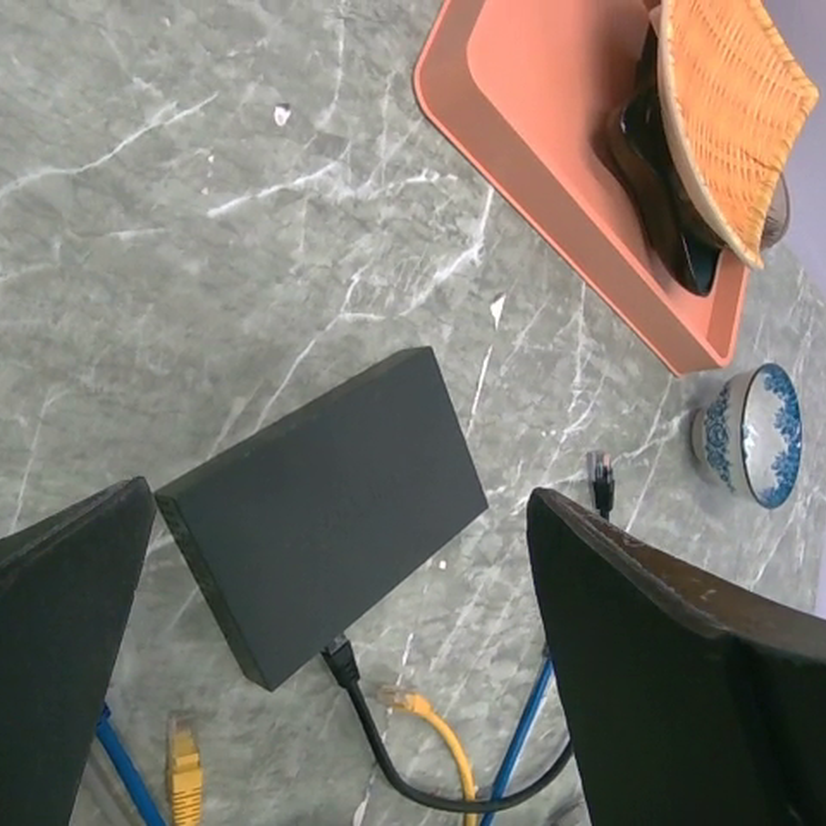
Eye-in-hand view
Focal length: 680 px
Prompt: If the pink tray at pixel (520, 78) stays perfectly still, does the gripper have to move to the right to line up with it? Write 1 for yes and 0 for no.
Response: 1

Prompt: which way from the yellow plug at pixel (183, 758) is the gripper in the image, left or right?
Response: right

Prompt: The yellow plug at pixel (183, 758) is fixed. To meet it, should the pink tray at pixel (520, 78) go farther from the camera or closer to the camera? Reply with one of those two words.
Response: closer

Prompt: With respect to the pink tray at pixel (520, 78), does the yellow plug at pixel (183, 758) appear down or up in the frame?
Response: down

